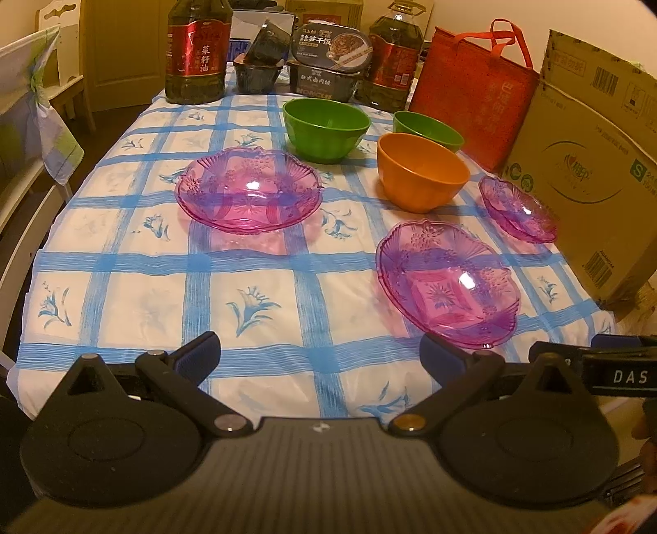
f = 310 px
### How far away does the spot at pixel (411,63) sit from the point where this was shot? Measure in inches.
It's about 27.0 in away.

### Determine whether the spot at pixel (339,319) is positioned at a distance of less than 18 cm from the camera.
No

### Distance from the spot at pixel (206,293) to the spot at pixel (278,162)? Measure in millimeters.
228 mm

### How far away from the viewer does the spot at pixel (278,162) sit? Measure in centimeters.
42.5 cm.

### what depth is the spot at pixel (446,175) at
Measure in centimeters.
Close to 46.4 cm.

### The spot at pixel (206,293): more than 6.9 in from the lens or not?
Yes

